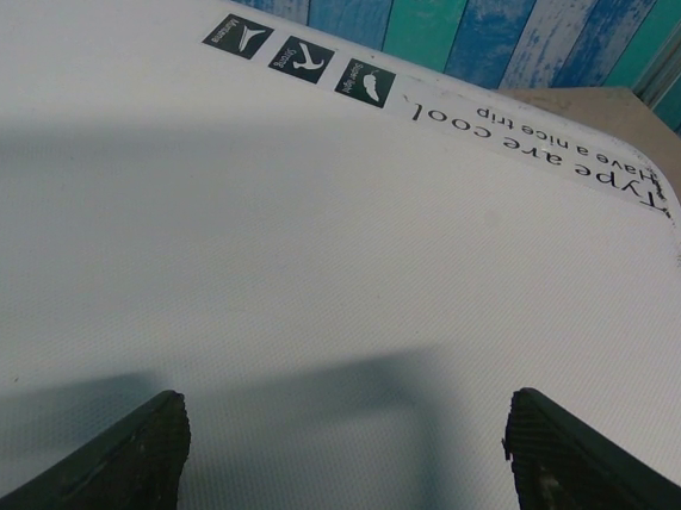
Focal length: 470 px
How far away from the viewer does the spot at 595,70 sit in millimetres? Tell me briefly.
Depth: 678 mm.
Depth to the spot at 90,467, please. Answer in millimetres. Tell me briefly.
Roughly 64 mm from the viewpoint.
Find the depth of the spot at 140,218. Answer in millimetres. Tell me briefly.
I'd estimate 120 mm.
Give me the depth of the spot at 630,296. Answer in millimetres. Tell me briefly.
Somewhere near 143 mm.
Compute the depth of the spot at 334,221 in camera coordinates. Answer in millimetres. Tell me briefly.
Approximately 134 mm.
What's the camera depth reading for the spot at 631,400 in millimetres? Tell me briefly.
It's about 120 mm away.
